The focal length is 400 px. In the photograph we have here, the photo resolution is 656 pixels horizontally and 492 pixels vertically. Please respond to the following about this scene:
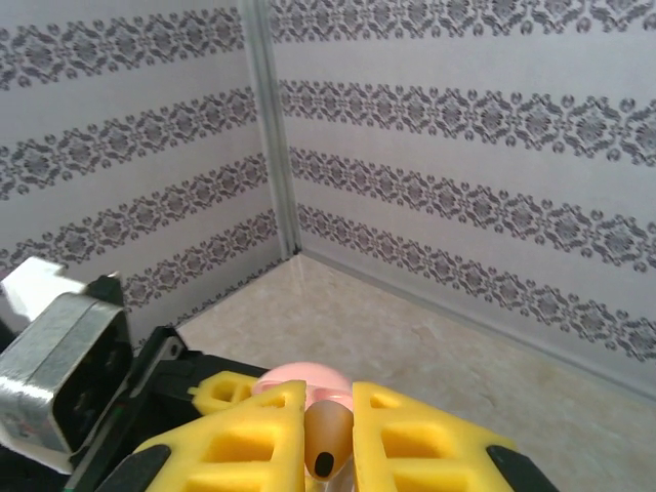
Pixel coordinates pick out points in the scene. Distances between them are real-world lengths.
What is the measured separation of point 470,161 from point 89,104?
1.895 ft

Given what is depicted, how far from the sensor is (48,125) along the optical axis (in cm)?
57.2

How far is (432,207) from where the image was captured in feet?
2.22

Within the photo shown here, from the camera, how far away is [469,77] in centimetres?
54.2

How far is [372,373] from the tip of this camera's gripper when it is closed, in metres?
0.55

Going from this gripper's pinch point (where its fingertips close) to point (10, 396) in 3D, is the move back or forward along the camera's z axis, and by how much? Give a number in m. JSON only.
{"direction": "forward", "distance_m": 0.023}

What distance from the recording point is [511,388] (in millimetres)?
569

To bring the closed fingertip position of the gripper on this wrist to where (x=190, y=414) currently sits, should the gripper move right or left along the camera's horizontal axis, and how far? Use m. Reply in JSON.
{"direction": "left", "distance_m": 0.063}

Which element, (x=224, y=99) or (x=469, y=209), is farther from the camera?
(x=224, y=99)

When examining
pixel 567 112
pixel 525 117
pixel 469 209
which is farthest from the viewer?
pixel 469 209

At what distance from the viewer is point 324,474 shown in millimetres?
81

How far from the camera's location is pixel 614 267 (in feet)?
1.70

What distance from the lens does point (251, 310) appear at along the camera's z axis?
781 mm

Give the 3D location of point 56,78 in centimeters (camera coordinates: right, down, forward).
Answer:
(-38.3, -24.3, 56.3)

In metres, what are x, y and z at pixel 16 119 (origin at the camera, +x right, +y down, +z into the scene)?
(-0.424, -0.178, 0.543)

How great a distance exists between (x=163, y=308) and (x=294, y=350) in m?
0.30

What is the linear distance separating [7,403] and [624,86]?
1.862 ft

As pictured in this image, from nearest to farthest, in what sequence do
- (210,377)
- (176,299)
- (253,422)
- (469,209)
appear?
(253,422), (210,377), (469,209), (176,299)

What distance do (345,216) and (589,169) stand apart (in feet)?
1.48

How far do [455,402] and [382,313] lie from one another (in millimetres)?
217

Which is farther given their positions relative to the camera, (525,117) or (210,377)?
(525,117)

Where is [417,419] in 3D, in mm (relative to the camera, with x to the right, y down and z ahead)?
(16, 30, 72)

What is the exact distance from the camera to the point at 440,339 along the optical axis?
2.184 ft

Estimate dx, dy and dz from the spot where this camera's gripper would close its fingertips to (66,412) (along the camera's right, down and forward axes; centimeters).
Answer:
(-8.3, 1.6, 3.2)

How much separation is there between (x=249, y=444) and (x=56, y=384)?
8.3 centimetres

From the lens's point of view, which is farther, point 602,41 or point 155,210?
point 155,210

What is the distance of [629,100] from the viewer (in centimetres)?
43.5
